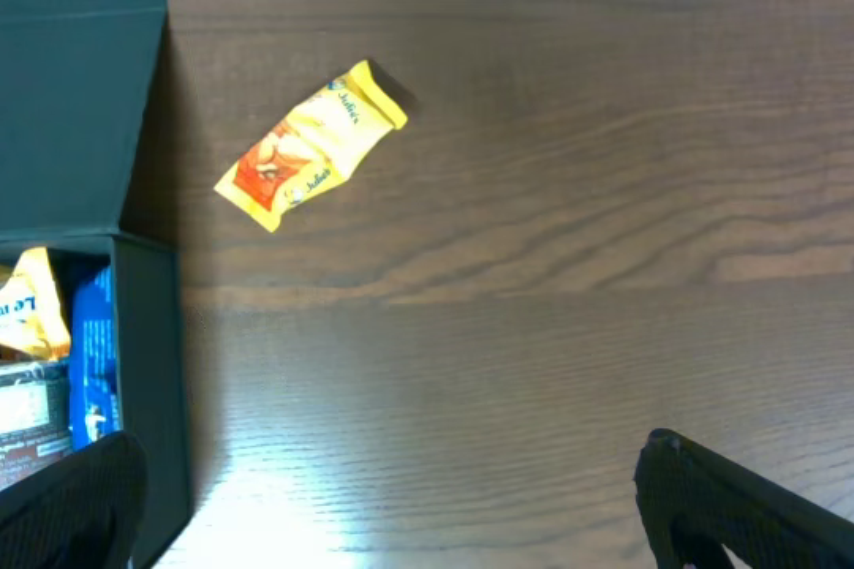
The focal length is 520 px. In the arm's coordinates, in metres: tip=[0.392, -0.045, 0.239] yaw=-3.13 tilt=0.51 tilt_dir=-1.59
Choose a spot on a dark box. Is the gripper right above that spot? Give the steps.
Dark box: pixel (18, 76)
Where the gripper would land: (379, 365)
Offset right in the picture ≈ -0.231 m
Offset up in the picture ≈ 0.183 m
Picture right, in the arm's axes = (cos(yaw), sin(yaw)) = (cos(-3.13), sin(-3.13)) = (-1.000, -0.012)
Picture up, in the arm's axes = (-sin(yaw), cos(yaw)) = (0.012, -1.000)
Move = offset right × picture right + offset up × picture up = -0.231 × (-1.000, -0.012) + 0.183 × (0.012, -1.000) = (0.233, -0.180) m
Target = tip + move = (0.392, -0.045) + (0.233, -0.180) = (0.625, -0.225) m
Length of the move = √(0.233² + (-0.180)²) = 0.294 m
Lined up (within 0.02 m)? 0.294 ≥ 0.02, so no
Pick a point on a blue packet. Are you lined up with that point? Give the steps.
Blue packet: pixel (95, 421)
Where the gripper would land: (379, 365)
Offset right in the picture ≈ -0.162 m
Offset up in the picture ≈ -0.030 m
Picture right, in the arm's axes = (cos(yaw), sin(yaw)) = (cos(-3.13), sin(-3.13)) = (-1.000, -0.012)
Picture up, in the arm's axes = (-sin(yaw), cos(yaw)) = (0.012, -1.000)
Move = offset right × picture right + offset up × picture up = -0.162 × (-1.000, -0.012) + (-0.030) × (0.012, -1.000) = (0.162, 0.032) m
Target = tip + move = (0.392, -0.045) + (0.162, 0.032) = (0.554, -0.013) m
Length of the move = √(0.162² + 0.032²) = 0.165 m
Lined up (within 0.02 m)? 0.165 ≥ 0.02, so no
